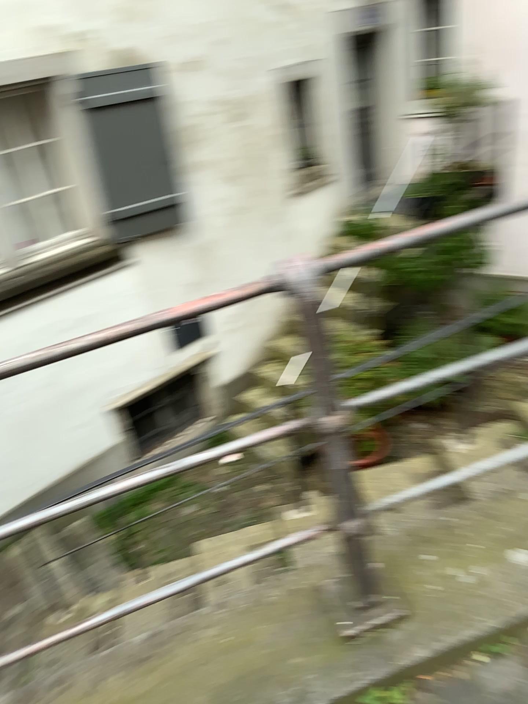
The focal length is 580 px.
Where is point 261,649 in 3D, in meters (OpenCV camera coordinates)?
(-0.01, 0.75, 1.47)

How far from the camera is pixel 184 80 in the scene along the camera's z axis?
15.1ft

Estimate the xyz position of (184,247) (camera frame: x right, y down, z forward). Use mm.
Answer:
(-684, -867, 4934)

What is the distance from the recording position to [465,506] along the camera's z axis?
1.74 metres

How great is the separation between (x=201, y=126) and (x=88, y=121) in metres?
1.01

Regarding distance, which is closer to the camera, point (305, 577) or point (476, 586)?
point (476, 586)

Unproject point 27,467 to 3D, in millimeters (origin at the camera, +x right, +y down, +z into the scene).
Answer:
(-1816, 899, 4457)

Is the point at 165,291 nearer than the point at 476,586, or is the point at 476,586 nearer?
the point at 476,586

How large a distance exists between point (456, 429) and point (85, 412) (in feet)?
9.48

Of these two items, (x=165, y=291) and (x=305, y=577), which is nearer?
(x=305, y=577)

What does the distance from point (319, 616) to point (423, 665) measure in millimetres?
274

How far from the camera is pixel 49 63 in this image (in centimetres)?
386

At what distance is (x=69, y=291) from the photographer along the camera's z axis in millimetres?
4328

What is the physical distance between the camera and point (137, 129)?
14.3 ft

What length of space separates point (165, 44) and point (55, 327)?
2.29 metres

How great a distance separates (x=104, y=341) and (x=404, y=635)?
3.46 ft

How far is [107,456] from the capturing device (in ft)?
16.3

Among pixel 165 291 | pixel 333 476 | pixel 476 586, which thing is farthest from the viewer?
pixel 165 291

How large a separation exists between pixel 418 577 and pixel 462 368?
646 millimetres

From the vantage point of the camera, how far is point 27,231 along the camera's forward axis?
436 cm

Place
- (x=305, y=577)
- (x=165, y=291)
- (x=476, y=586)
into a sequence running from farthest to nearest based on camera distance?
1. (x=165, y=291)
2. (x=305, y=577)
3. (x=476, y=586)

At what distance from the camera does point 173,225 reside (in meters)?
4.78

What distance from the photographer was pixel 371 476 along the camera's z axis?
11.9ft
